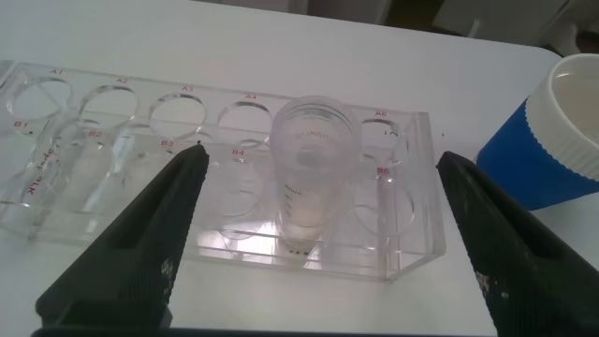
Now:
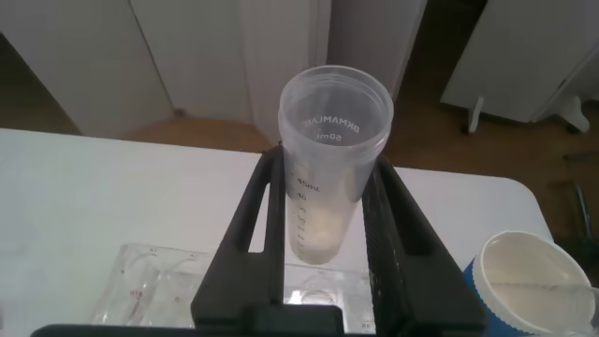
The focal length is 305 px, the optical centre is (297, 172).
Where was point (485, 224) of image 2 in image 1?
[514, 95]
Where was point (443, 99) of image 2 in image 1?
[435, 23]
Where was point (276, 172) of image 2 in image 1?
on the gripper
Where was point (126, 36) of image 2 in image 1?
out of view
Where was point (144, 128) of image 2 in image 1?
hidden
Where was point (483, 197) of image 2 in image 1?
[512, 66]
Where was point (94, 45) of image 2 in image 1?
out of view
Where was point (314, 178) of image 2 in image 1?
moved
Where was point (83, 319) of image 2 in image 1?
out of view
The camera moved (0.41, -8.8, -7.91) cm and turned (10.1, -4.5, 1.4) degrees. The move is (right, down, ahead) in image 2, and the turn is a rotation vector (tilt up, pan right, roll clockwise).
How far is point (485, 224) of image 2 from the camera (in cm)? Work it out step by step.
In image 1: (514, 95)
Lens distortion: small
Without the rotation = (514, 95) rotated by (-10.1, 4.5, -1.4) degrees = (543, 142)
Parallax in y = 142 − 224 = -82 px
Pixels from centre = 142 − 172 = -30 px
Depth = (focal length × move down − pixels from centre × move ahead) / parallax = (305 × (-8.8) − (-30) × (-7.91)) / (-82) = (-2684 − 237.3) / (-82) = -2921.3 / (-82) = 35.6 cm
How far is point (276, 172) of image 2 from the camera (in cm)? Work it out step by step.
In image 1: it moves with the camera, so can't triangulate
Estimated depth ≈ 11.0 cm
